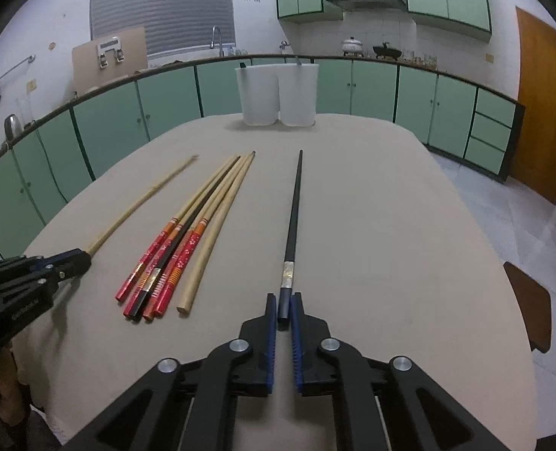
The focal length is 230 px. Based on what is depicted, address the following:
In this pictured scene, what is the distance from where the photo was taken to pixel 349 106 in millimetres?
2097

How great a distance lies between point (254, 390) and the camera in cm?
5.8

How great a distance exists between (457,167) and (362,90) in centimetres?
114.9

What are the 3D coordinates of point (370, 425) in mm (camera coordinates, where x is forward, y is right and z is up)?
(37, 22, -47)

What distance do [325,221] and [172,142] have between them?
386mm

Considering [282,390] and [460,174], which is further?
[460,174]

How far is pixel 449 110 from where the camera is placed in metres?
1.41

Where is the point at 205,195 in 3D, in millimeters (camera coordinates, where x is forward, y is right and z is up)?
(228, -73, 31)

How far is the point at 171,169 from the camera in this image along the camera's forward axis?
11.88 inches

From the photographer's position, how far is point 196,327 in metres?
0.12

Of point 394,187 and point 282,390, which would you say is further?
point 394,187

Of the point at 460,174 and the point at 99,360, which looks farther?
the point at 460,174

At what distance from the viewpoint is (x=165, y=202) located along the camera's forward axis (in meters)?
0.23

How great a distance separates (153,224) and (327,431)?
8.37 inches

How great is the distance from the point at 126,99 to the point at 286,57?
4.905ft

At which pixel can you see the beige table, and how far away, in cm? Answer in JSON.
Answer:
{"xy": [396, 248], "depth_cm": 15.8}

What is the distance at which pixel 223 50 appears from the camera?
5.952ft

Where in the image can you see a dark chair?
(529, 308)

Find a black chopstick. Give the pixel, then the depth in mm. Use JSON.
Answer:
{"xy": [293, 217], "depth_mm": 187}

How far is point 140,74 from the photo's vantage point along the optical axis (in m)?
1.03
